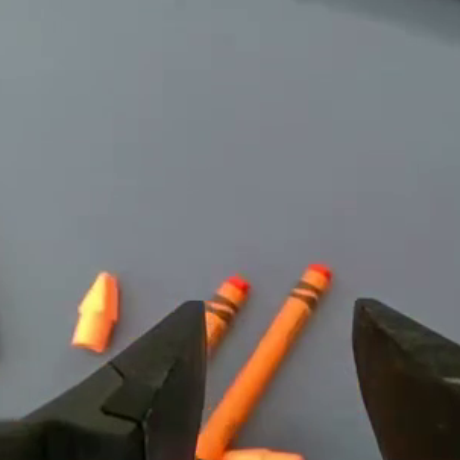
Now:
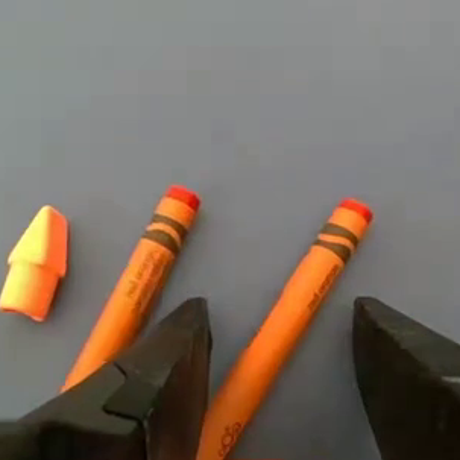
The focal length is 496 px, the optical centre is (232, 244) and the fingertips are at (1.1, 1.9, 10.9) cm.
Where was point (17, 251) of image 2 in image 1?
[85, 303]
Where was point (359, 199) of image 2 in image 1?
[322, 264]
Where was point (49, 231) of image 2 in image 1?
[105, 289]
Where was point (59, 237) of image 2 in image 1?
[113, 294]
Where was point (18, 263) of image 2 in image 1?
[86, 312]
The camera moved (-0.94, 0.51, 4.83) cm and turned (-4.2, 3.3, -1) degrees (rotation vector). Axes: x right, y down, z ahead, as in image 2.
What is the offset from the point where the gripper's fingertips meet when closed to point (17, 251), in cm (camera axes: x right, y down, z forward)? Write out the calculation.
Same point in image 1: (85, 303)
Lens distortion: small
Without the rotation = (85, 303) rotated by (4.2, -3.3, 1) degrees = (54, 264)
Shift in x = 54 − 17 = 37 px
Pixels from centre = 54 − 232 = -178 px
Depth = (focal length × move right − pixels from centre × move ahead) ÷ shift = (496 × (-0.94) − (-178) × 4.83) ÷ 37 = (-466.24 − (-859.74)) ÷ 37 = 393.5 ÷ 37 = 10.6 cm
Right of the camera = (x − centre x) × depth ÷ focal length = (17 − 232) × 10.6 ÷ 496 = -4.6 cm
Down from the camera = (y − centre y) × depth ÷ focal length = (251 − 244) × 10.6 ÷ 496 = 0.1 cm
Offset = (right, down, depth) − fingertips = (-4.6, 0.1, 10.6) − (1.1, 1.9, 10.9) = (-5.7, -1.8, -0.3) cm
Would the fingertips close on that exact spot? no
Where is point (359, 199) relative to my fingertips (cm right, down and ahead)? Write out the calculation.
Same point in image 1: (322, 264)
Lens distortion: small
Without the rotation = (322, 264) rotated by (4.2, -3.3, 1) degrees = (293, 229)
Shift in x = 293 − 359 = -66 px
Pixels from centre = 293 − 232 = 61 px
Depth = (focal length × move right − pixels from centre × move ahead) ÷ shift = (496 × (-0.94) − 61 × 4.83) ÷ (-66) = (-466.24 − 294.63) ÷ (-66) = -760.87 ÷ (-66) = 11.5 cm
Right of the camera = (x − centre x) × depth ÷ focal length = (359 − 232) × 11.5 ÷ 496 = 2.9 cm
Down from the camera = (y − centre y) × depth ÷ focal length = (199 − 244) × 11.5 ÷ 496 = -1.0 cm
Offset = (right, down, depth) − fingertips = (2.9, -1.0, 11.5) − (1.1, 1.9, 10.9) = (1.8, -2.9, 0.6) cm
Would the fingertips close on that exact spot? no
